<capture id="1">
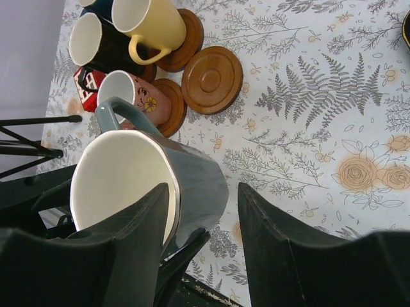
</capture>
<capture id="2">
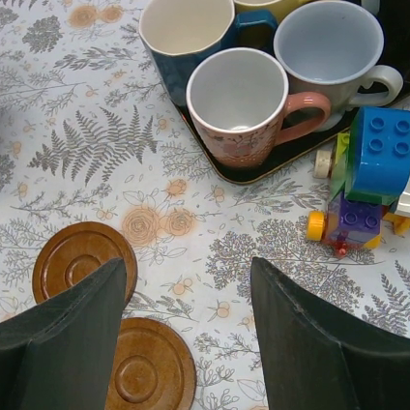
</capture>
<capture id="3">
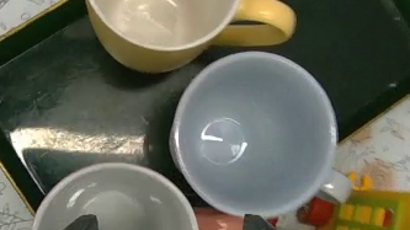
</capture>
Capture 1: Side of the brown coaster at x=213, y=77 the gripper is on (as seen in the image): left
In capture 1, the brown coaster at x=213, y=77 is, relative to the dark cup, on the right.
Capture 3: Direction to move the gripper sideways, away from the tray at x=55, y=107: right.
